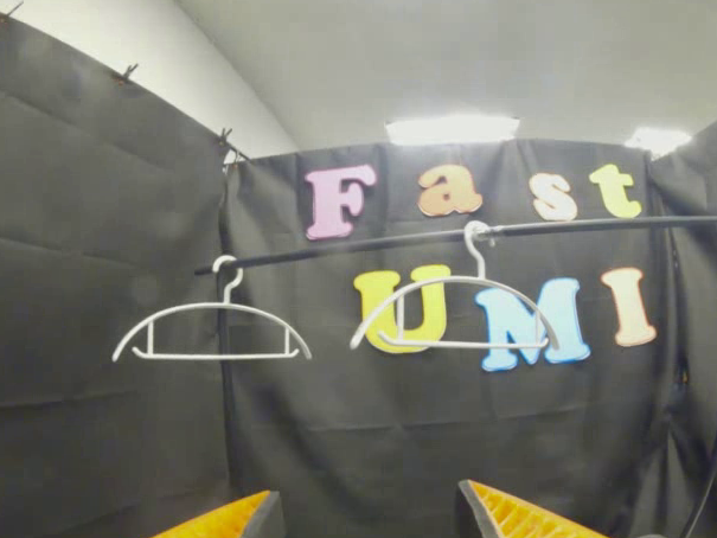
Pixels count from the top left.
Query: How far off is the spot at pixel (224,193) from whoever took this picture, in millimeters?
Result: 1440
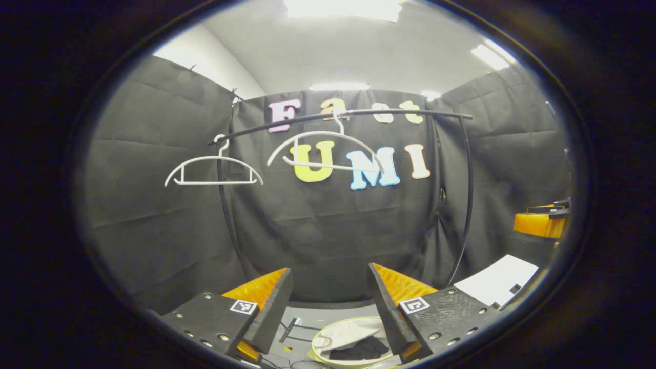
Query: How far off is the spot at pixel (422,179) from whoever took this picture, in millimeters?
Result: 1118
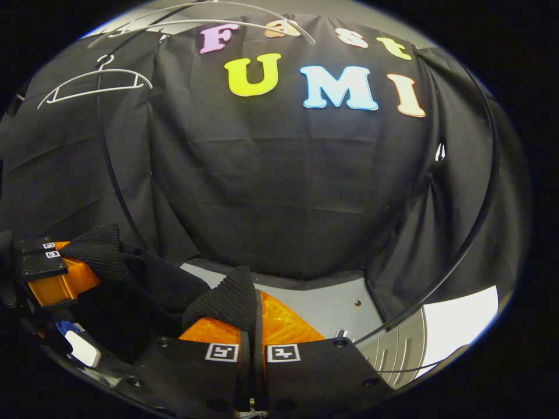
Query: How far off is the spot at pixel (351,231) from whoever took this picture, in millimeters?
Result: 860
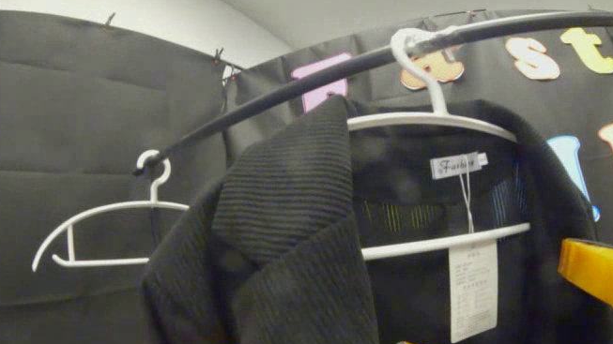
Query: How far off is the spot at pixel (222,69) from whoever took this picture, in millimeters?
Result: 1390
